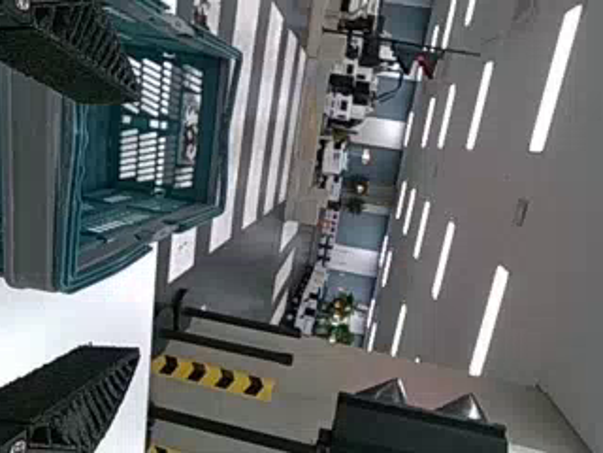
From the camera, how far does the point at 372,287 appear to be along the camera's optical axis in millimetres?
11893

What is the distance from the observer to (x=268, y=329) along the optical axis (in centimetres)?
289.9

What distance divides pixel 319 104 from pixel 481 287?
175.51 inches

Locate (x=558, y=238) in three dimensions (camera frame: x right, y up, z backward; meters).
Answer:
(2.013, -0.096, -3.216)

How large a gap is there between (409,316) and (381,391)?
6.628 m

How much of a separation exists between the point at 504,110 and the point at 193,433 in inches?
191.16

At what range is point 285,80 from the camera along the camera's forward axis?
4.976m

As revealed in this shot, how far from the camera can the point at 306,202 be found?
6.934 m

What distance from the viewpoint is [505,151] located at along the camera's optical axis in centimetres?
470.1

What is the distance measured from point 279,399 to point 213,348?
51.7 centimetres

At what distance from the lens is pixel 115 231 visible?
0.353m

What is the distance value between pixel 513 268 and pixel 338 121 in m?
6.921

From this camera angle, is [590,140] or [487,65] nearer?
[590,140]

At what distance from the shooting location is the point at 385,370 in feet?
9.698

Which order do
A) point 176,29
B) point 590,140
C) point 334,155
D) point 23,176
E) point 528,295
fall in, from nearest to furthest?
point 23,176 → point 176,29 → point 590,140 → point 528,295 → point 334,155

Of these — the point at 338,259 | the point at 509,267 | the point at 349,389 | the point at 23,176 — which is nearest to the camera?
the point at 23,176

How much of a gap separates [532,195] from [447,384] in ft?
6.624

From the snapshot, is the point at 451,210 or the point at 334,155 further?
the point at 334,155

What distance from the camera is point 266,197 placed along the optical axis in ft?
16.976

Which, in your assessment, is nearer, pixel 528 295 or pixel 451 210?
pixel 528 295

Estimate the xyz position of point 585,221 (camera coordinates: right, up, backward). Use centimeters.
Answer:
(200.1, 3.3, -289.8)

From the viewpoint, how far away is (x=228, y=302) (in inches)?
169.58

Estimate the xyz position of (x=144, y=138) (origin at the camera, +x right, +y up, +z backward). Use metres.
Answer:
(-0.205, 0.114, -0.526)
